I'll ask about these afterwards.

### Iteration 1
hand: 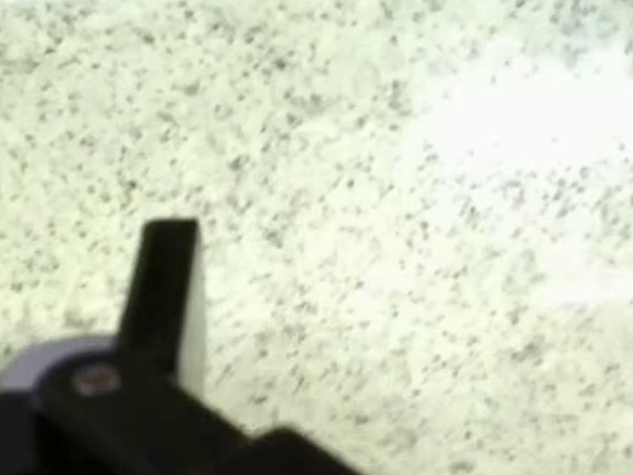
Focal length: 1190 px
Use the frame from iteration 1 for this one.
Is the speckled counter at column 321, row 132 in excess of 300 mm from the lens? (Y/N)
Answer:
Y

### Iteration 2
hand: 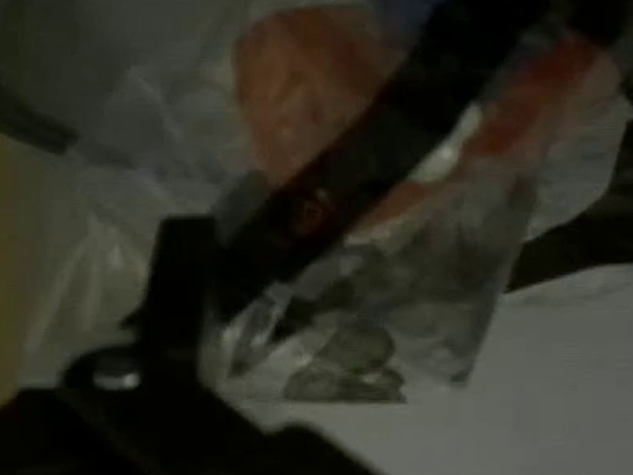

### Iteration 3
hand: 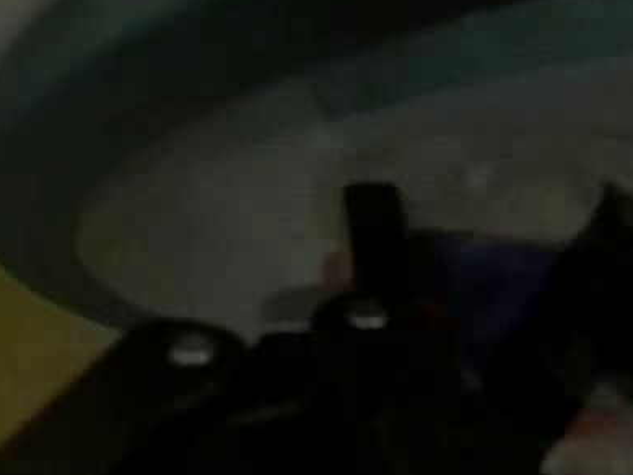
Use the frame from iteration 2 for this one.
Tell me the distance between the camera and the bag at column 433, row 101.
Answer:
182 mm
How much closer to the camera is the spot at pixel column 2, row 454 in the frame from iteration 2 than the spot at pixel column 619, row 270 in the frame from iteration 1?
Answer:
362 mm
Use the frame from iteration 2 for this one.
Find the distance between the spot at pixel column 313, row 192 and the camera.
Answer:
189 mm
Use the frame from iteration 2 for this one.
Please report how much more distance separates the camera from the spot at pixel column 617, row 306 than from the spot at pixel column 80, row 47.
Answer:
153 mm
